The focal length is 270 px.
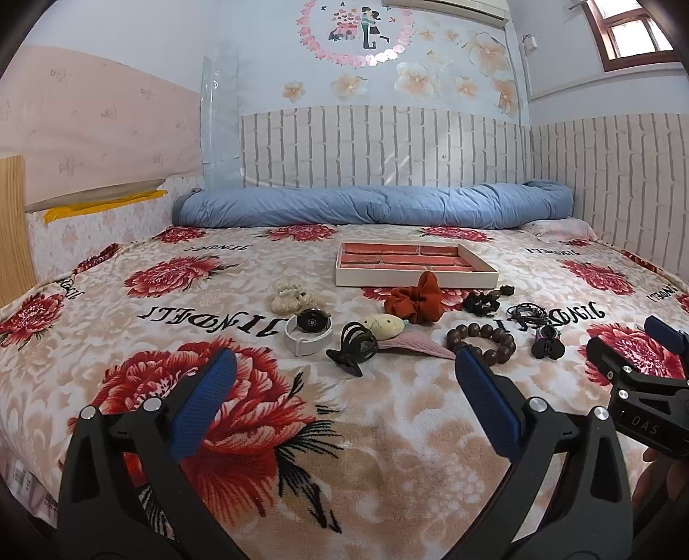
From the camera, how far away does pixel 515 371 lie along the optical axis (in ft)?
0.777

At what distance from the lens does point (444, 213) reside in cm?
104.1

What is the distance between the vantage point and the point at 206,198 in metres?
1.106

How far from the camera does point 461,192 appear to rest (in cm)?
111.8

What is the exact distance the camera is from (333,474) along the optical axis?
0.149 m

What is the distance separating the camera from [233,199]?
1.090 metres

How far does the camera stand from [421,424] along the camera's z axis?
0.190 m

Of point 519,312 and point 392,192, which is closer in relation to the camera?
point 519,312

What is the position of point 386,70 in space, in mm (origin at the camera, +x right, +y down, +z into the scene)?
(242, -1171, 1192)

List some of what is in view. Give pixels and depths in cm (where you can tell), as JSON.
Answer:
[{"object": "white-strapped watch", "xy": [308, 330], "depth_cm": 35.7}, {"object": "rust scrunchie", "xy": [416, 300], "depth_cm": 38.6}, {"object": "cream scrunchie", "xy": [289, 297], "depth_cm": 41.3}, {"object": "brown bead bracelet", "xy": [482, 338]}, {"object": "rolled blue duvet", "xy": [370, 209], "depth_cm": 106.1}, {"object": "cream jewelry tray", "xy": [416, 279]}]

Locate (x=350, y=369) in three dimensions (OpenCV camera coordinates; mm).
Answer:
(6, 103, 275)

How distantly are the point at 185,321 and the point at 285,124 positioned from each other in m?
1.345

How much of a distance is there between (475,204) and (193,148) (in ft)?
4.850

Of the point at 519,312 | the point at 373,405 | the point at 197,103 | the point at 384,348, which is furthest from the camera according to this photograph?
the point at 197,103

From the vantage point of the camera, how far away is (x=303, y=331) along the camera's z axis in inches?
14.10

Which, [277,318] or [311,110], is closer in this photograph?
[277,318]

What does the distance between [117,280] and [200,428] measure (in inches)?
28.17

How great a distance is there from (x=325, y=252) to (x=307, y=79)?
1190 millimetres
